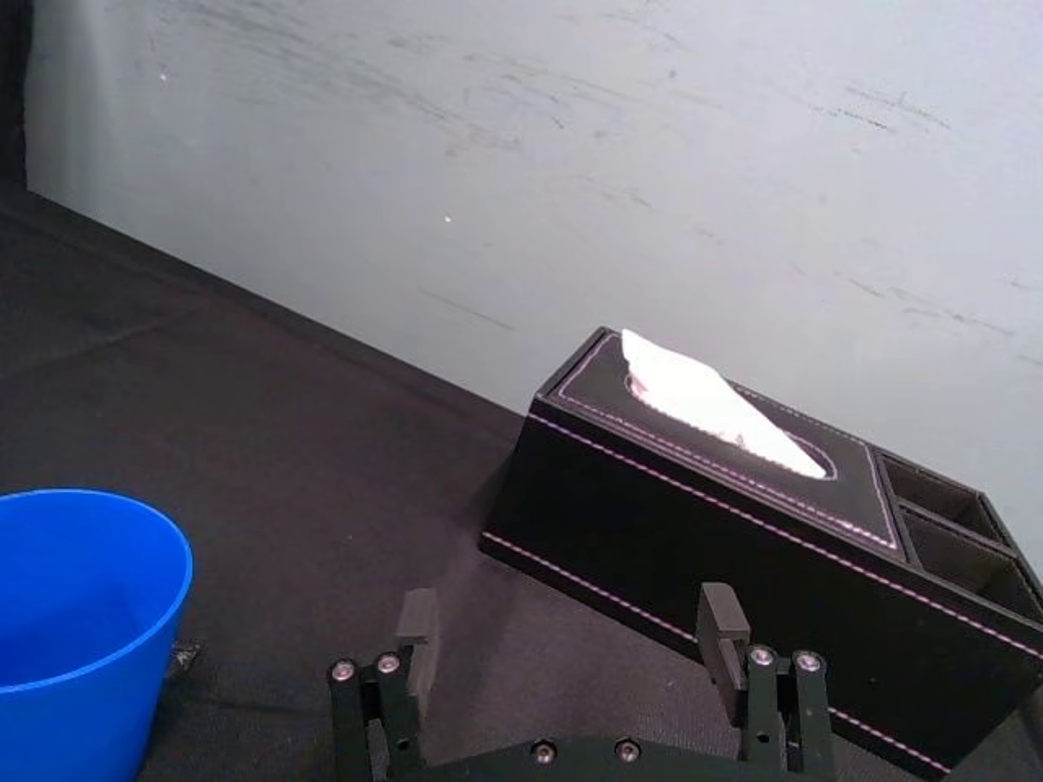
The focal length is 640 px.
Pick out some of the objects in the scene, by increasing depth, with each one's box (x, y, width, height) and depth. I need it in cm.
1. blue plastic cup: [0, 490, 192, 292]; 19.1 cm
2. black leather tissue box: [481, 329, 562, 450]; 26.2 cm
3. white tissue: [623, 329, 203, 150]; 32.5 cm

